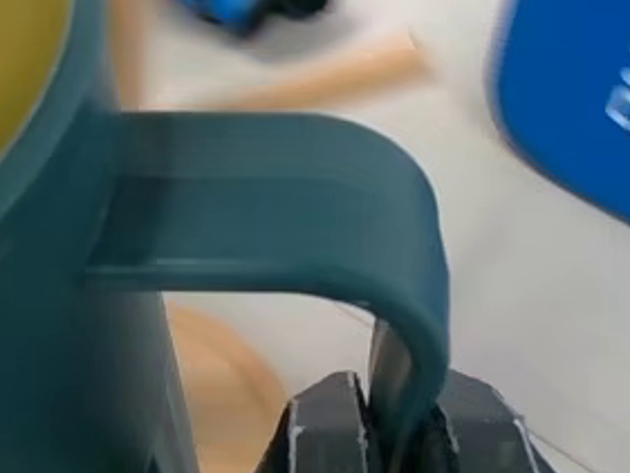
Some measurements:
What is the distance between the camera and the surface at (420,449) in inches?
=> 3.0 inches.
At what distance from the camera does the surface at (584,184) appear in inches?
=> 12.4 inches.
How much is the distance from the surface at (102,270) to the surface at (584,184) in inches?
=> 10.7 inches.
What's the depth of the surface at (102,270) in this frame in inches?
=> 2.6 inches.
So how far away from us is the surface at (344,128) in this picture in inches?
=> 3.1 inches.
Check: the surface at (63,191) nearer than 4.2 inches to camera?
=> Yes.
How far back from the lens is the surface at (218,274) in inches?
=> 2.7 inches.
